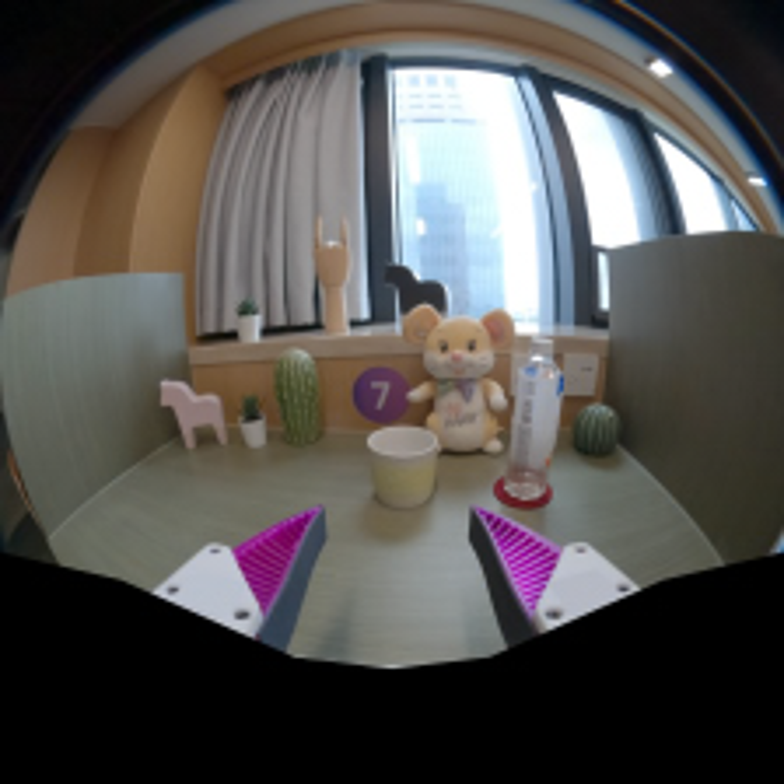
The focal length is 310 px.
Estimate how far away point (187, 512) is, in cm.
34.7
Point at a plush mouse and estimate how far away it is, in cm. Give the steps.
Location: (460, 348)
Opposite edges: (452, 451), (459, 315)
Apparent span = √((459 - 452)² + (451 - 315)²) = 136 px
Real span ≈ 23.2 cm
Distance from the camera = focal length · real span / apparent span = 310 · 23.2 / 136 = 52.9 cm
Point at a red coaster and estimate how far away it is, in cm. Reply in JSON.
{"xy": [498, 491], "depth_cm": 40.4}
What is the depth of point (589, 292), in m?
0.977
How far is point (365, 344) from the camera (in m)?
0.597
